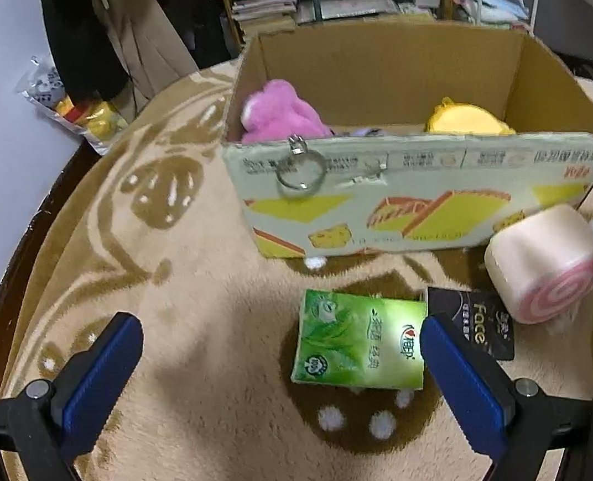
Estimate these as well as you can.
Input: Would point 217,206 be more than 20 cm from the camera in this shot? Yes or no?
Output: Yes.
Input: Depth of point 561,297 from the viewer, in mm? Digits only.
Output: 163
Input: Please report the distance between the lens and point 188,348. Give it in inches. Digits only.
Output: 9
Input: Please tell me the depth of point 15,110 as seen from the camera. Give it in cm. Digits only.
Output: 70
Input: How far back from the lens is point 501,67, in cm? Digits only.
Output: 24
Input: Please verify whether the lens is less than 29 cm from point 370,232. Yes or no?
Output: Yes.
